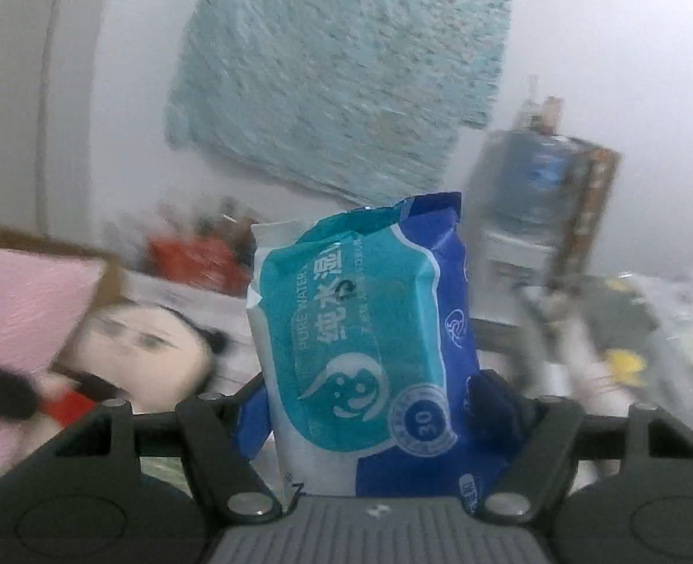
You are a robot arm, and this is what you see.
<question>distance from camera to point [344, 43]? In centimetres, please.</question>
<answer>The depth is 162.6 cm.</answer>
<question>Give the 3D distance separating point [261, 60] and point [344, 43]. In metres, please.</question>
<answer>roughly 0.365 m</answer>
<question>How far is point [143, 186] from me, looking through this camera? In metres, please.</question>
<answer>Depth: 1.754 m.</answer>
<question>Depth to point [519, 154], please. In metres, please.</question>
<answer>Depth: 1.457 m.</answer>
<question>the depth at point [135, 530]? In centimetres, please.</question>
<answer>About 5.0 cm from the camera.</answer>
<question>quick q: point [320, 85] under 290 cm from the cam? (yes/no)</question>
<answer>Yes</answer>
